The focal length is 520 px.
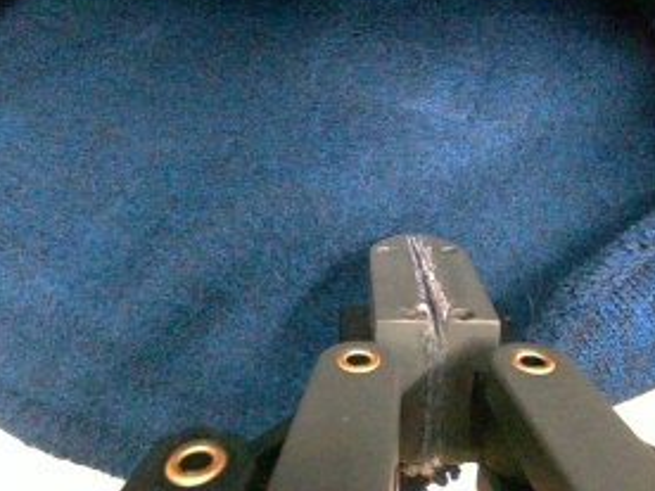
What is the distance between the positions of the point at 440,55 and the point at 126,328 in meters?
0.087

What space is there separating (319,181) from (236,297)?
0.029 m

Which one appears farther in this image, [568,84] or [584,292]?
[568,84]

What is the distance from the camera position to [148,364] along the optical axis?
9.9 cm

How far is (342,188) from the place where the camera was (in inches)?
4.25

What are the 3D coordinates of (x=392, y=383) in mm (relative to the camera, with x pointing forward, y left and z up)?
(65, -8, -18)

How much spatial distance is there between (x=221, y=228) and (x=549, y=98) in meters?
0.078

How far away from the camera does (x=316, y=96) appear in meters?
0.113

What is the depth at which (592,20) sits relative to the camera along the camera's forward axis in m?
0.115

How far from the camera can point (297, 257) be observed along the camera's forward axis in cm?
10.3

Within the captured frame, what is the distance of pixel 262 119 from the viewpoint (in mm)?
112

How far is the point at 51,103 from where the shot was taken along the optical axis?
0.110 meters

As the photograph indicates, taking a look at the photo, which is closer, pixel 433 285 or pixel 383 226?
pixel 433 285

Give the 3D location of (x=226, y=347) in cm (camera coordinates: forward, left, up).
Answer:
(10.0, 1.9, -1.9)

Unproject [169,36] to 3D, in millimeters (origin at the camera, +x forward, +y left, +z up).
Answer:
(112, 33, 44)

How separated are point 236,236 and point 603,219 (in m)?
0.077

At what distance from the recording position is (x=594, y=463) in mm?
51

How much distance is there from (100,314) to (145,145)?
3.6 cm

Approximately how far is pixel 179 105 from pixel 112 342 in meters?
0.050

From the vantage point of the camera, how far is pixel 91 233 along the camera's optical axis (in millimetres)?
105

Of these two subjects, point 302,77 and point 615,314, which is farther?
point 302,77
